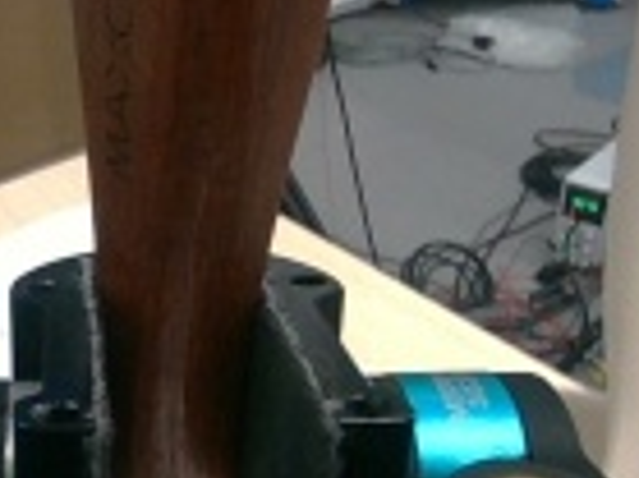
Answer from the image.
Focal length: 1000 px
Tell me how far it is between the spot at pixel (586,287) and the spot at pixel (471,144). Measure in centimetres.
Roughly 57.7 cm
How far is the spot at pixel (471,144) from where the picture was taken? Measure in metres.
Roughly 2.252 m
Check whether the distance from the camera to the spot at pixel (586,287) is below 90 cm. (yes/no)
No
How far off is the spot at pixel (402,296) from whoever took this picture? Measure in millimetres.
Roughly 605 mm
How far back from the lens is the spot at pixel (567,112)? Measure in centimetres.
Roughly 236.8 cm
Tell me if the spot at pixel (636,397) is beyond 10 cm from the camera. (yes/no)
Yes
